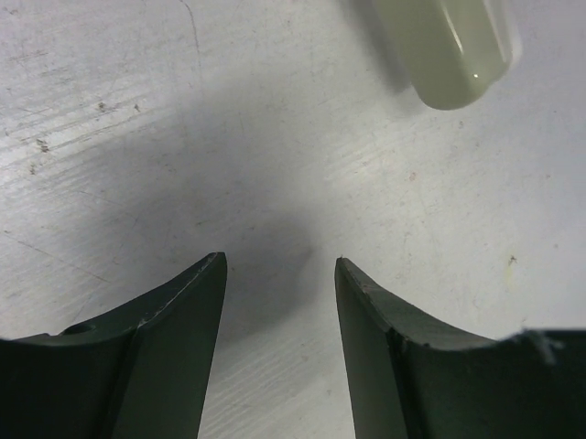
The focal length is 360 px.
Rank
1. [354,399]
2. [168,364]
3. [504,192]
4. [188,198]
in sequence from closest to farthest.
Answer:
[168,364] < [354,399] < [188,198] < [504,192]

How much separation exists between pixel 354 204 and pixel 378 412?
11.1cm

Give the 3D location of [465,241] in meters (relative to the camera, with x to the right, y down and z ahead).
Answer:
(0.104, 0.011, 0.214)

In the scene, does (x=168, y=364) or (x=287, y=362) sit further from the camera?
(x=287, y=362)

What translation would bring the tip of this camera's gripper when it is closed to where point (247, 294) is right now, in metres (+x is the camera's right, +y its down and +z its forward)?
(-0.014, 0.015, 0.012)

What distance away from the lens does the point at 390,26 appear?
13.7cm

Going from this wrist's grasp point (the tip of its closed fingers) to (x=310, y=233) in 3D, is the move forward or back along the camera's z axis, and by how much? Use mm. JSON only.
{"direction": "forward", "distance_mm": 20}

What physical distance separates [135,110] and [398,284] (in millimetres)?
154

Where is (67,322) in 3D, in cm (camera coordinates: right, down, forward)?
(-8.4, 3.7, 13.3)

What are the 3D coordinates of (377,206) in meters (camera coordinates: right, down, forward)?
(0.044, -0.009, 0.183)

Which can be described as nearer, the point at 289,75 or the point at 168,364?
the point at 168,364

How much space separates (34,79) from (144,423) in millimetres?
113

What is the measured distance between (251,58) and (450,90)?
3.15 inches

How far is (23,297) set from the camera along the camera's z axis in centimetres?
12.6

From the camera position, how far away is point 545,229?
0.801 ft

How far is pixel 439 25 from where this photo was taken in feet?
0.410

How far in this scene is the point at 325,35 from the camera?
157 millimetres

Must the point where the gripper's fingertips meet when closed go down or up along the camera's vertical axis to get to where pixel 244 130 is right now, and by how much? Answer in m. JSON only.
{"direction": "up", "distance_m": 0.056}

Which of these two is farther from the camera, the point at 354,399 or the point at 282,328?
the point at 282,328

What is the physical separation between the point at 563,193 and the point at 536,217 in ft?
0.103

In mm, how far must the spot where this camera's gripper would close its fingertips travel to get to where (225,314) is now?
34

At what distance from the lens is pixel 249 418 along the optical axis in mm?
172

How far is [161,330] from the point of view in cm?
8.2

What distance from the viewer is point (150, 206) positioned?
13.9 centimetres

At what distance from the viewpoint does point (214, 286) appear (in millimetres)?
134

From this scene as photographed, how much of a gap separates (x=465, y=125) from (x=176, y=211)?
161 mm

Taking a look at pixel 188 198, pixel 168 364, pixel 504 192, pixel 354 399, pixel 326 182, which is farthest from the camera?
pixel 504 192
